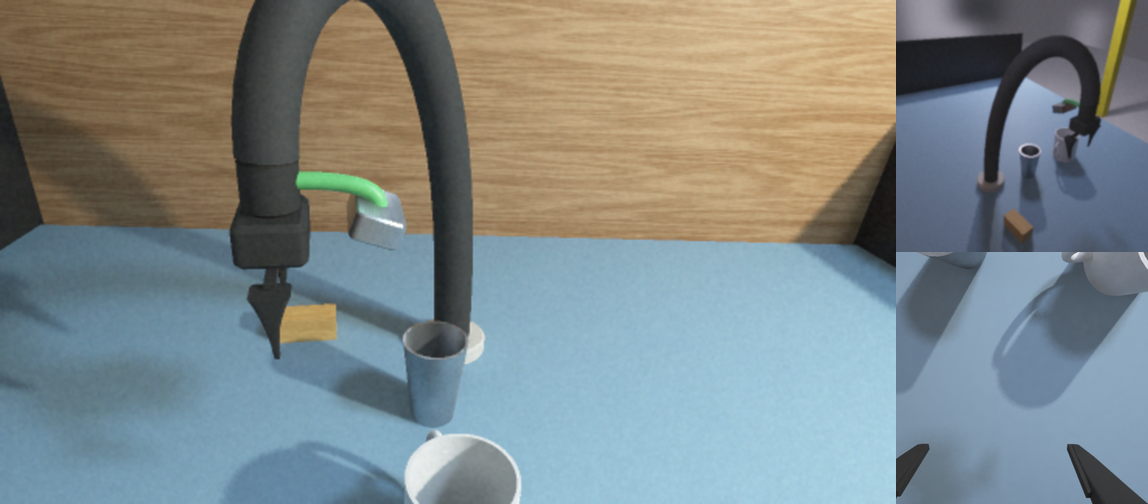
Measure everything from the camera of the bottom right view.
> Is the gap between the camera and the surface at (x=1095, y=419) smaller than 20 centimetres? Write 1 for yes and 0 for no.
0
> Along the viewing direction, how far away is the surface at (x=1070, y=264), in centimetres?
22.6 centimetres
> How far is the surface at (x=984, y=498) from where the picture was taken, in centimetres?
35.0 centimetres
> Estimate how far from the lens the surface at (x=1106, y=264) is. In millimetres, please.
181 millimetres
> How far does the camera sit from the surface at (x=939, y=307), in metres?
0.236 metres
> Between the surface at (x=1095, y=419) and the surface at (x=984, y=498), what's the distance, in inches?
9.8 inches
